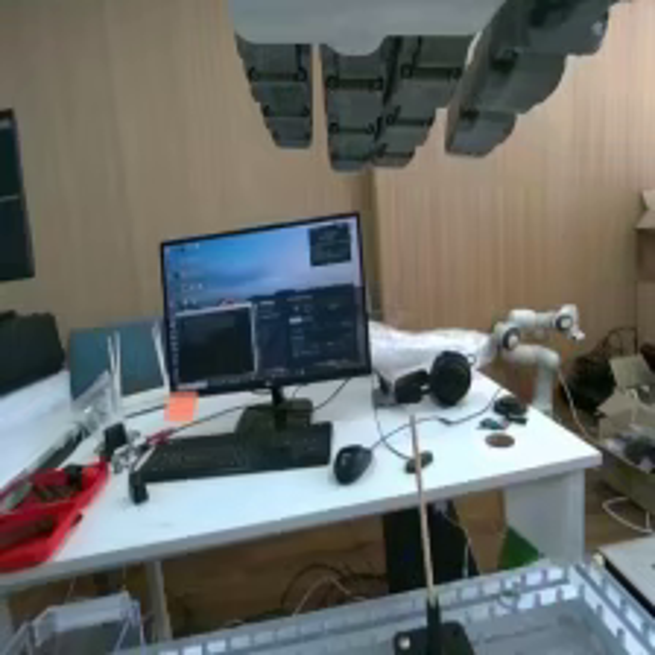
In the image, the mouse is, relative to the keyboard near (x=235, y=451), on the right.
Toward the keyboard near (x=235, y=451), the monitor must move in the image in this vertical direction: down.
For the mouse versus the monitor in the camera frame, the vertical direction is down.
